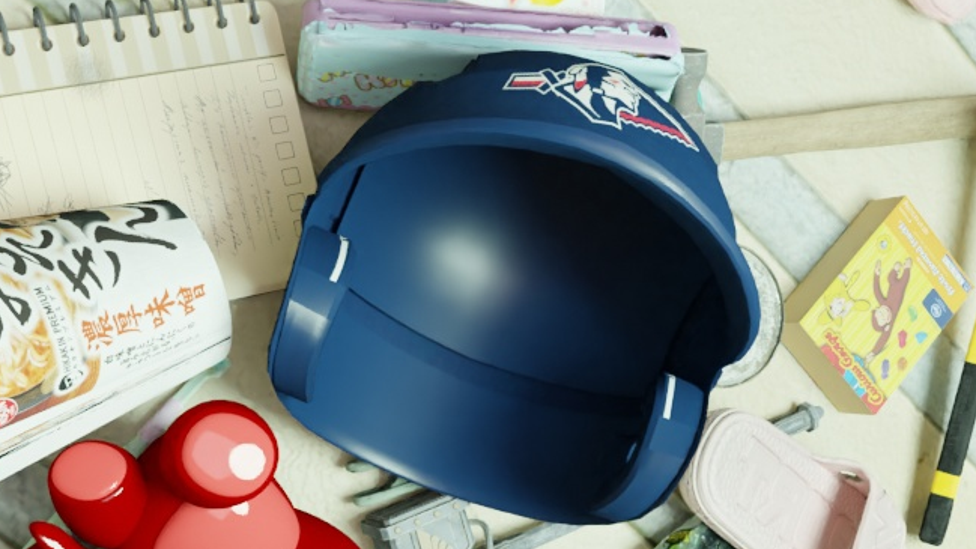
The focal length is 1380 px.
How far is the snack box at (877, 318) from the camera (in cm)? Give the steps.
Opposite edges: (934, 232), (810, 378)
Actual size ≈ 13.3 cm
Apparent size = √((934 - 810)² + (378 - 232)²) = 192 px
Distance from the camera = focal length × actual size / apparent size = 1380 × 13.3 / 192 = 95.6 cm
